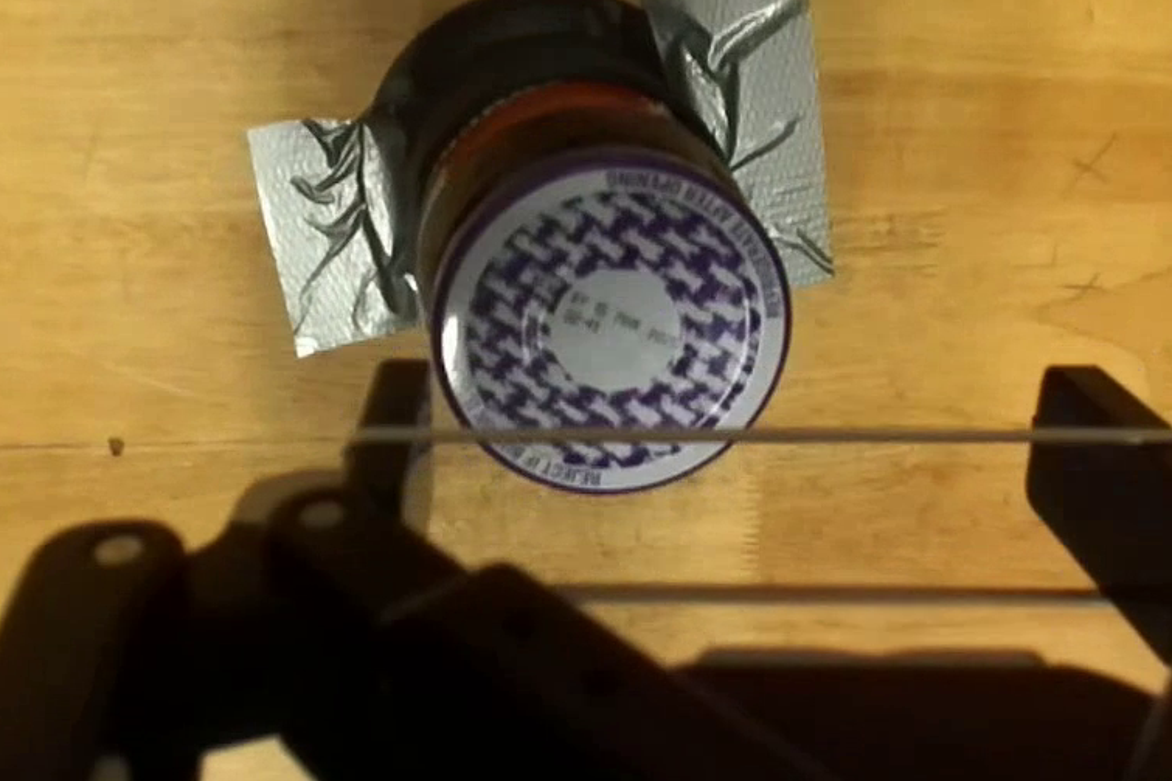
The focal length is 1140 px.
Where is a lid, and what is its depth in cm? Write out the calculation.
Pixel: (610, 283)
Edges: (433, 290), (787, 288)
Size in the image = √((787 - 433)² + (290 - 288)²) = 354 px
Physical size ≈ 6.3 cm
Distance from the camera = focal length · physical size / size in the image = 1140 · 6.3 / 354 = 20.3 cm
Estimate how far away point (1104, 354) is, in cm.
36.6
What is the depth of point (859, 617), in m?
0.388
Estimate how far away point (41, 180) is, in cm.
32.4
